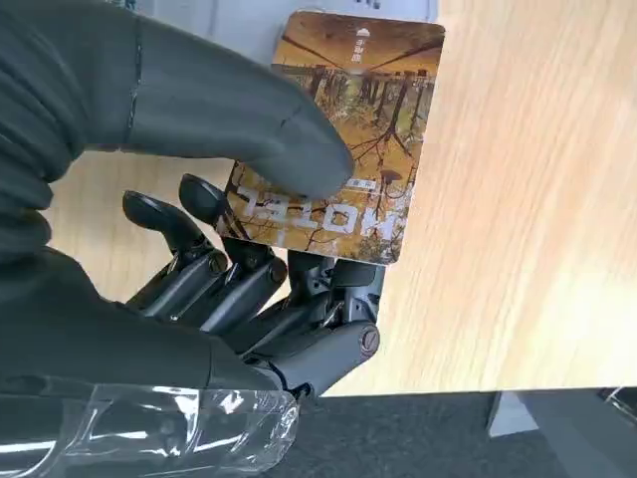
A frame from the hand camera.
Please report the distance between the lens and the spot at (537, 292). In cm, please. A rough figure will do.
approx. 25 centimeters

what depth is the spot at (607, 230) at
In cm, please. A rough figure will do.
approx. 26 centimeters

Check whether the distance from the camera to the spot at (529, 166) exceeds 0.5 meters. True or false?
false

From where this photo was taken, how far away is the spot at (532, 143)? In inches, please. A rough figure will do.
approx. 9 inches

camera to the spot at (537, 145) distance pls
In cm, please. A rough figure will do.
approx. 22 centimeters

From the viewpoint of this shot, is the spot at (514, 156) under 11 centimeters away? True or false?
false

